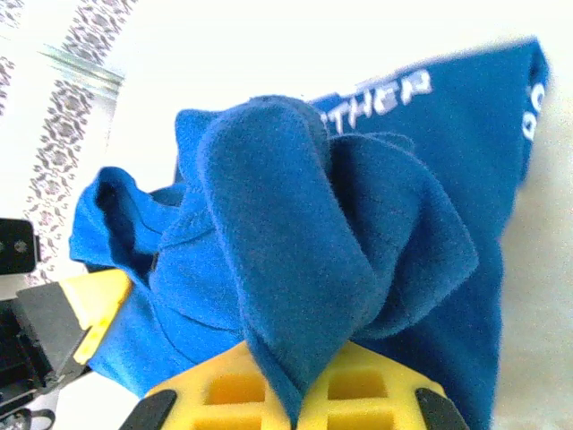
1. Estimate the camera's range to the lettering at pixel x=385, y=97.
around 0.151 m
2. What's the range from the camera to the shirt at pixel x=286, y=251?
around 0.061 m
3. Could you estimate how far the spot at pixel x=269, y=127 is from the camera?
around 0.061 m
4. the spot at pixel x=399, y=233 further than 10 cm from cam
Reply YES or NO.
NO
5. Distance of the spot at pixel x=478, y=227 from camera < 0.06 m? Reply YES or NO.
NO
